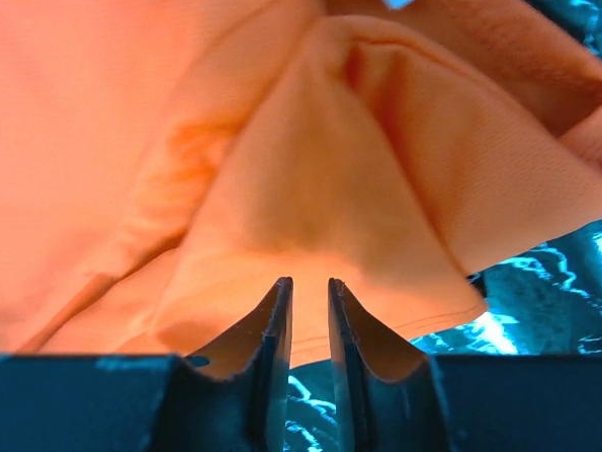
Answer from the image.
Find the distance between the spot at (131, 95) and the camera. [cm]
Around 15.1 cm.
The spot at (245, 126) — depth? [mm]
The camera is 144 mm from the spot at (245, 126).
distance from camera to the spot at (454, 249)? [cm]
The camera is 14.1 cm from the spot at (454, 249).
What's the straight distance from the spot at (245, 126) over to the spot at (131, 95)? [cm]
Close to 4.6 cm.
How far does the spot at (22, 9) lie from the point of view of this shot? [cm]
Close to 13.9 cm.
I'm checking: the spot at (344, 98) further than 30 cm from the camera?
no
